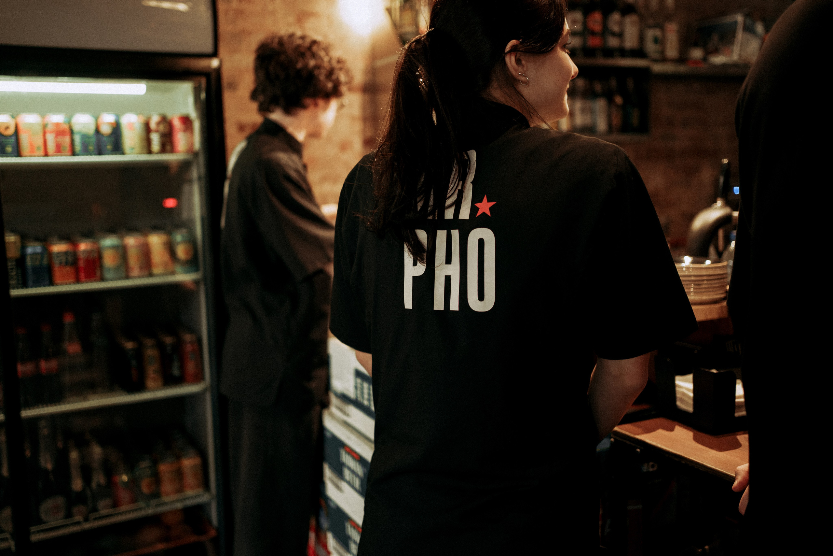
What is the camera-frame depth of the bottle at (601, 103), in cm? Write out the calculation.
Edges: (599, 80), (600, 134)
True span parallel to the image plane ~ 25.4 cm
Span in pixels = sqrt((600 - 599)**2 + (134 - 80)**2) = 54 px
Focal length ~ 810 px
Depth = focal length * true span / span in pixels = 810 * 25.4 / 54 = 381.0 cm
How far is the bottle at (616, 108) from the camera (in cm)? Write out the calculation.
Edges: (615, 77), (615, 133)
True span parallel to the image plane ~ 26.7 cm
Span in pixels = 133 - 77 = 56 px
Depth = focal length * true span / span in pixels = 810 * 26.7 / 56 = 386.2 cm
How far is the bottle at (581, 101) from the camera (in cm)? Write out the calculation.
Edges: (580, 76), (581, 132)
True span parallel to the image plane ~ 26.4 cm
Span in pixels = sqrt((581 - 580)**2 + (132 - 76)**2) = 56 px
Depth = focal length * true span / span in pixels = 810 * 26.4 / 56 = 381.9 cm
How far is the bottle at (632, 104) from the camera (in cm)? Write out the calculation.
Edges: (632, 77), (633, 131)
True span parallel to the image plane ~ 26.6 cm
Span in pixels = sqrt((633 - 632)**2 + (131 - 77)**2) = 54 px
Depth = focal length * true span / span in pixels = 810 * 26.6 / 54 = 399.0 cm
